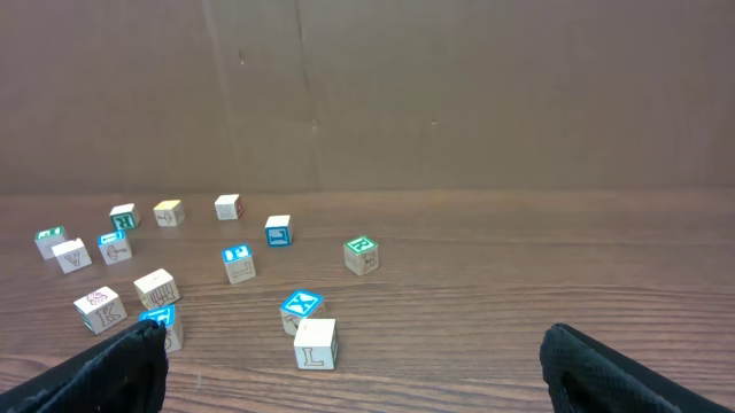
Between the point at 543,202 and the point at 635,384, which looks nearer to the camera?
the point at 635,384

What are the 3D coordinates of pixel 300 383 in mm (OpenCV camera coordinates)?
(-51, 144, 298)

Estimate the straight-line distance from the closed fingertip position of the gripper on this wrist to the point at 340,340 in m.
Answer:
0.259

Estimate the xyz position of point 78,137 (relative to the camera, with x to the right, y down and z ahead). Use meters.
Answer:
(-0.531, -0.126, 0.686)

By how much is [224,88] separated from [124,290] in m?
0.339

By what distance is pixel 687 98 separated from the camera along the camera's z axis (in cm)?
52.3

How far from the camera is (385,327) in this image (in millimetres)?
347

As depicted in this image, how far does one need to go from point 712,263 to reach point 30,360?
0.690 metres

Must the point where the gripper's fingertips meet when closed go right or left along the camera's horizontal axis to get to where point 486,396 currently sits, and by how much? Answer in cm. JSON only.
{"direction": "right", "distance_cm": 9.2}

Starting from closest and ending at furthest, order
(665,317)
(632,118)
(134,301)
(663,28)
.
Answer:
(665,317), (134,301), (663,28), (632,118)

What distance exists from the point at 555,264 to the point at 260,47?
1.656 feet

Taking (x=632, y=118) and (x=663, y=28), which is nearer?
(x=663, y=28)

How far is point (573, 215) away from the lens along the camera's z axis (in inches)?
20.34

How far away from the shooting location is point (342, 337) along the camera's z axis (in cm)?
33.9

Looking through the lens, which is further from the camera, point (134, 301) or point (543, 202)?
point (543, 202)

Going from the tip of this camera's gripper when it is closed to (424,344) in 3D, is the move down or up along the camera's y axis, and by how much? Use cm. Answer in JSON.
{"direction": "down", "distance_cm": 8.8}

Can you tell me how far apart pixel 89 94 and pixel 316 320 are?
62.1 centimetres

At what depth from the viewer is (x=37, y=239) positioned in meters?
0.490

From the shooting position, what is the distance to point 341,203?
59.8 cm

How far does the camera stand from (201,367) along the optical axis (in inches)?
12.55

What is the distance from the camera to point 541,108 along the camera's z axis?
1.810 ft

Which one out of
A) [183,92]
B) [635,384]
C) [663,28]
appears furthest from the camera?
[183,92]

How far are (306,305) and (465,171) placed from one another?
0.377 metres

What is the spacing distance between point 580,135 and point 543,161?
0.204 feet

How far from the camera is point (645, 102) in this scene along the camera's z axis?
1.742 feet

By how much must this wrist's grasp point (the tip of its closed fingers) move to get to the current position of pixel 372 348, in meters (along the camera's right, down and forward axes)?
(0.008, 0.091, 0.232)

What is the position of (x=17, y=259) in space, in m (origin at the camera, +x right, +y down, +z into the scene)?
(-0.476, 0.076, 0.508)
